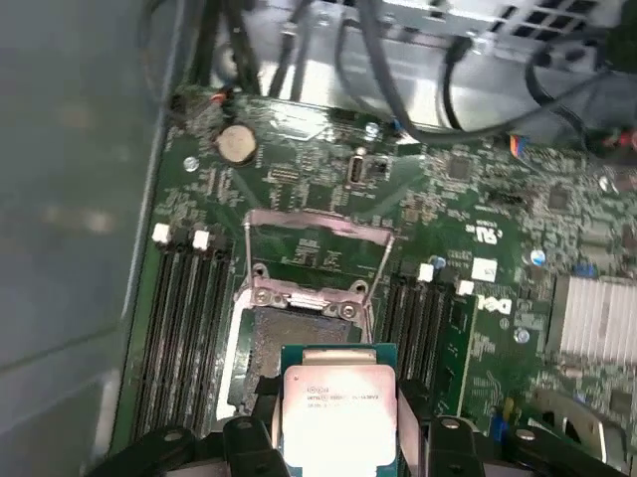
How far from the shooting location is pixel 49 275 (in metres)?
0.14

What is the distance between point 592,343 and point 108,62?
0.27m

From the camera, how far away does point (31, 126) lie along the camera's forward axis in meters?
0.12

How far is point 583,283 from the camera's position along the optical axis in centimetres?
21.1

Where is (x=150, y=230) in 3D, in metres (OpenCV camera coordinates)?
(-0.092, -0.007, 0.216)

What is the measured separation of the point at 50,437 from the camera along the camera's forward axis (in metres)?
0.16

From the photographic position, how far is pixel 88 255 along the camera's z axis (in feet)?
0.55

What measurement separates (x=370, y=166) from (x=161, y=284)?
0.13 meters

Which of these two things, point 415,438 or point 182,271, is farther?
point 182,271

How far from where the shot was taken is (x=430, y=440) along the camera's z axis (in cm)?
9.8

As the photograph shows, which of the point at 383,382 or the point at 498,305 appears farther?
the point at 498,305

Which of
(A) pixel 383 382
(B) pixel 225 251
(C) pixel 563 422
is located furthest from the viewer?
(B) pixel 225 251

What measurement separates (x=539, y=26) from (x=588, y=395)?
208mm

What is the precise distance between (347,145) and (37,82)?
14.3cm

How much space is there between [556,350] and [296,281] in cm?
14.6

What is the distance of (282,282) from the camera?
0.702 feet

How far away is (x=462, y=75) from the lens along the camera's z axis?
9.28 inches

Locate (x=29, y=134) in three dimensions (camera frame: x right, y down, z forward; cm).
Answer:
(-9.0, -3.4, 12.1)

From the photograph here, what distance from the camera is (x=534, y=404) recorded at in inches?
7.46

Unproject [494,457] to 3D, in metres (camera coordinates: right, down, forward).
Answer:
(0.045, 0.056, 0.101)

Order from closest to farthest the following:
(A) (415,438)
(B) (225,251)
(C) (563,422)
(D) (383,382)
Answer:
(A) (415,438)
(D) (383,382)
(C) (563,422)
(B) (225,251)

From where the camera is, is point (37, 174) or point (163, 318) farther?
point (163, 318)

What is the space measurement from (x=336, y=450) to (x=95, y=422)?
136 millimetres
